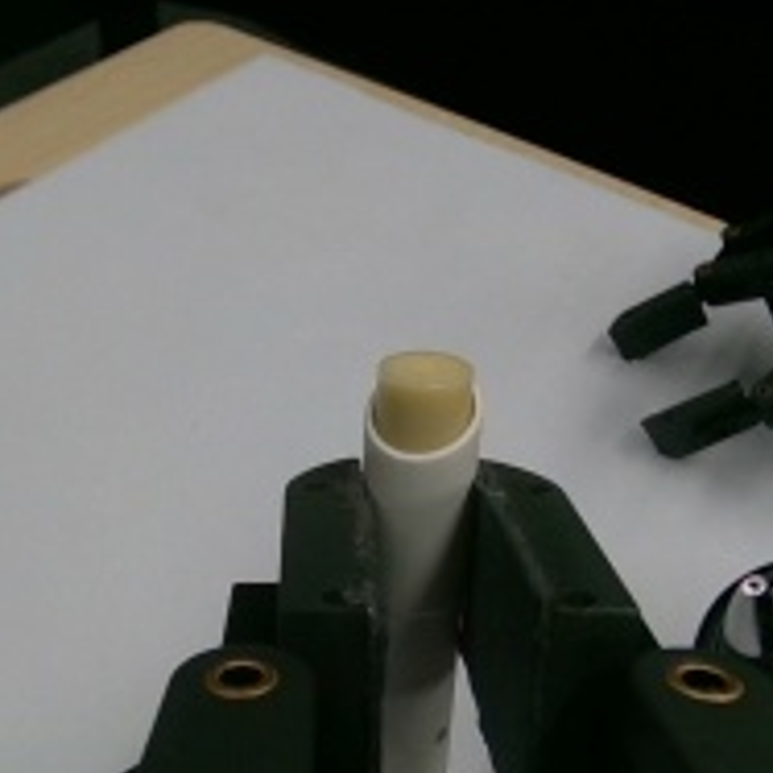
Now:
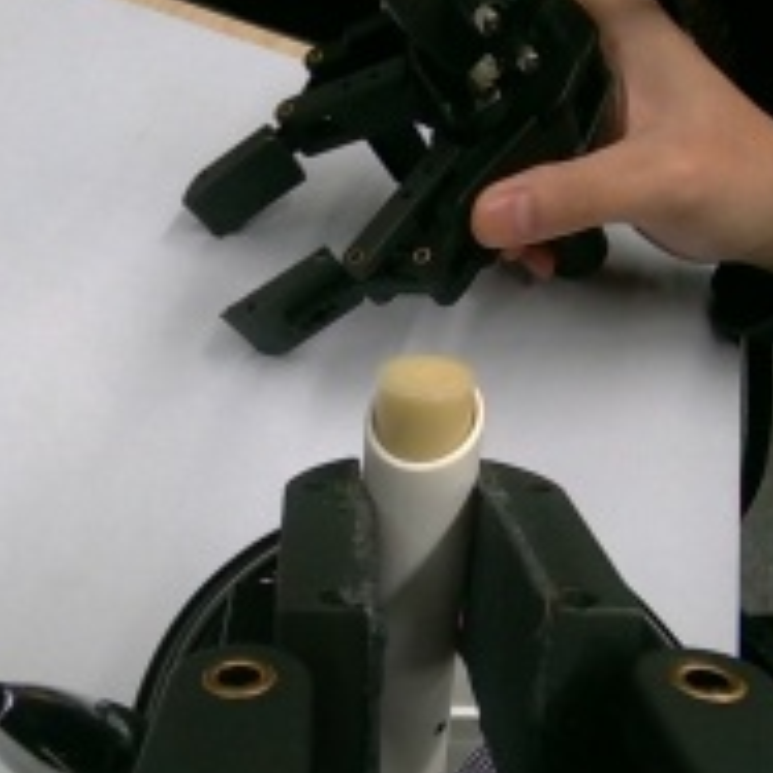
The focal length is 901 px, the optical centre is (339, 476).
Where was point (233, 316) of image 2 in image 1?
[651, 424]
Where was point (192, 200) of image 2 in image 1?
[615, 331]
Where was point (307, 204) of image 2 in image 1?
[701, 343]
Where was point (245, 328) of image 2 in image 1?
[659, 435]
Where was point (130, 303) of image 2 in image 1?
[559, 403]
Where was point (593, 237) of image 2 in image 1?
out of view
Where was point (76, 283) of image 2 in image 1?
[519, 383]
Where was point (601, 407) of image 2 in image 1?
out of view
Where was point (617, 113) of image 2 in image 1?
out of view
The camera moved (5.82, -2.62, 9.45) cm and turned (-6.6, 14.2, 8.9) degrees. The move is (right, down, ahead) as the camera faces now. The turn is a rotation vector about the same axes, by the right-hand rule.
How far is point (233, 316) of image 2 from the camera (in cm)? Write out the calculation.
In image 1: (651, 424)
Lens distortion: small
Without the rotation = (651, 424) rotated by (6.6, -14.2, -8.9) degrees = (401, 295)
Disparity in x = 401 - 233 = 168 px
Pixels from centre = 401 - 339 = 62 px
Depth = (focal length * move right - pixels from centre * move ahead) / disparity = (901 * 5.82 - 62 * 9.45) / 168 = (5243.82 - 585.9) / 168 = 4657.92 / 168 = 27.7 cm
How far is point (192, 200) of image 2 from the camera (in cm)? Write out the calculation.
In image 1: (615, 331)
Lens distortion: small
Without the rotation = (615, 331) rotated by (6.6, -14.2, -8.9) degrees = (355, 206)
Disparity in x = 355 - 192 = 163 px
Pixels from centre = 355 - 339 = 16 px
Depth = (focal length * move right - pixels from centre * move ahead) / disparity = (901 * 5.82 - 16 * 9.45) / 163 = (5243.82 - 151.2) / 163 = 5092.62 / 163 = 31.2 cm
